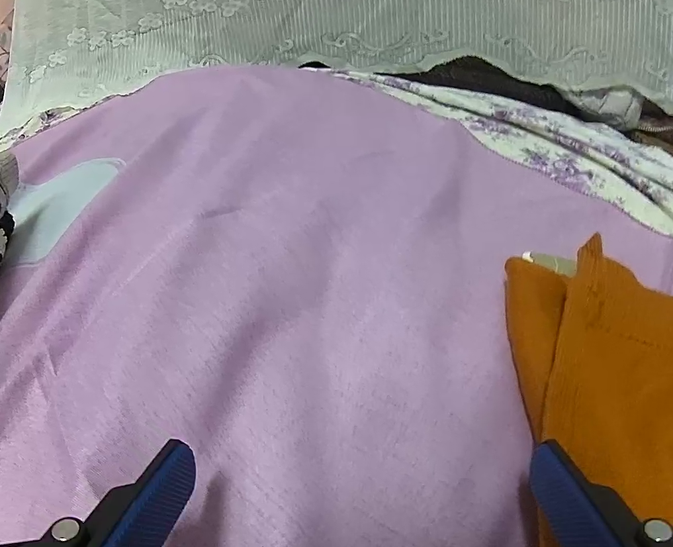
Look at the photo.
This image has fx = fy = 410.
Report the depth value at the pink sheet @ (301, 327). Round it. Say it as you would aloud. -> Seventeen centimetres
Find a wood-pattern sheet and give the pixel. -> Can't see any wood-pattern sheet
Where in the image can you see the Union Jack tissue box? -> No Union Jack tissue box in this image
